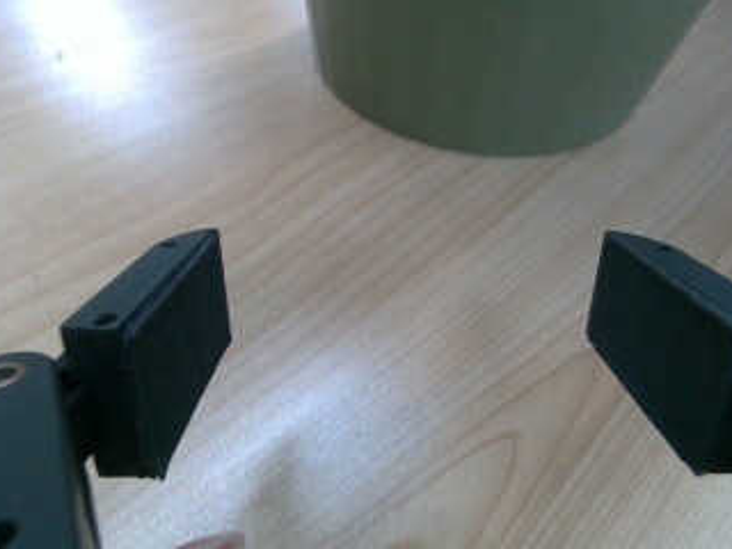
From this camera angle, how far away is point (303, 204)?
0.186 m

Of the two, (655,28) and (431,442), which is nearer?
(431,442)

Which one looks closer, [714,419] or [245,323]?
[714,419]

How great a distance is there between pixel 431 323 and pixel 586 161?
0.106 m

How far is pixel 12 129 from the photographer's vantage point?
208mm

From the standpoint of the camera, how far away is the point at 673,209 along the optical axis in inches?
7.36

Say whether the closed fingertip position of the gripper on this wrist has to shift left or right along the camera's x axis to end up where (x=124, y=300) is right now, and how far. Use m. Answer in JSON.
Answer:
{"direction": "left", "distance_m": 0.045}

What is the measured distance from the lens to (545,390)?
5.64 inches

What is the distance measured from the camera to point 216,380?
0.144 metres

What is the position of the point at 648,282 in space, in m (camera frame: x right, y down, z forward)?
(0.052, 0.001, 0.089)

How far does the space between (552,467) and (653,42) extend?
153 mm

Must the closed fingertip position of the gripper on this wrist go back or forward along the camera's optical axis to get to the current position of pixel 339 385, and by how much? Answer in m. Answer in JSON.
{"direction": "forward", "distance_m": 0.036}

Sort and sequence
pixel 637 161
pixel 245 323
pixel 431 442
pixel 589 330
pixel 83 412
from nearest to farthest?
1. pixel 83 412
2. pixel 589 330
3. pixel 431 442
4. pixel 245 323
5. pixel 637 161

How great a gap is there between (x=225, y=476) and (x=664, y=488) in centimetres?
11.5

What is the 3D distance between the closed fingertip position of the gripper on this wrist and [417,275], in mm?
60

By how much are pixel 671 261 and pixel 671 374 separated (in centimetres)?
2.0

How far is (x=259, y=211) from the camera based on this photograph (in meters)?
0.183

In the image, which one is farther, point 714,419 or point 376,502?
point 376,502

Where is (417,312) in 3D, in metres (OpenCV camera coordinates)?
(0.017, 0.012, 0.159)

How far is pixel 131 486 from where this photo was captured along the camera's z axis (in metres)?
0.127

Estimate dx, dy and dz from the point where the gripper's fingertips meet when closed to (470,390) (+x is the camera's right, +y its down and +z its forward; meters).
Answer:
(0.022, 0.038, 0.036)

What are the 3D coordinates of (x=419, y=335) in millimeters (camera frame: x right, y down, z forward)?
(17, 19, 154)

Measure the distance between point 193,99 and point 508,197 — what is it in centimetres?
14.4

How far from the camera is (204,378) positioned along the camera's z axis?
3.84 inches

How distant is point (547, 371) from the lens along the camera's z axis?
0.147m

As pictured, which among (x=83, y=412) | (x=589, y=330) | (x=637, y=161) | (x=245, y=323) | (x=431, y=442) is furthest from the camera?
(x=637, y=161)

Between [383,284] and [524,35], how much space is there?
93 millimetres
